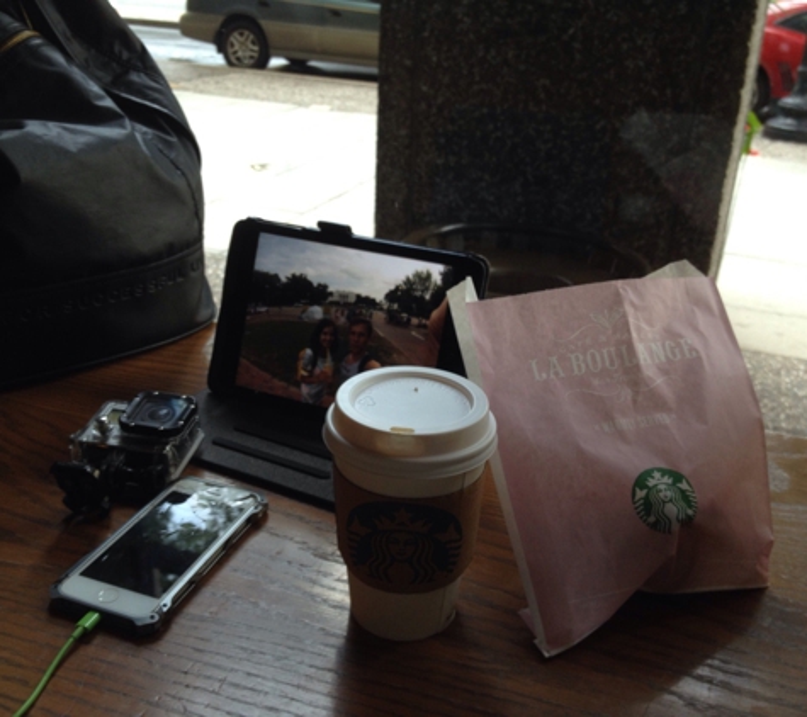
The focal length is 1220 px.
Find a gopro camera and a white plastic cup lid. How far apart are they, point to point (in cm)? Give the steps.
Gopro camera: pixel (129, 451), depth ≈ 78.1 cm
White plastic cup lid: pixel (410, 420), depth ≈ 62.7 cm
Difference across the image ≈ 18.0 cm
Depth difference = 78.1 − 62.7 = 15.4 cm
Straight-line distance = √(difference across the image² + depth difference²) = √(18.0² + 15.4²) = 23.7 cm
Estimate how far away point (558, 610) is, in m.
0.661
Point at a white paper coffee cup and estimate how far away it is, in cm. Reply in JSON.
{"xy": [408, 493], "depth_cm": 62.2}
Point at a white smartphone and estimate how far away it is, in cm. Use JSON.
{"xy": [158, 554], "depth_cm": 70.8}
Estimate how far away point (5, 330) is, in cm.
87.9
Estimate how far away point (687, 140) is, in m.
1.085
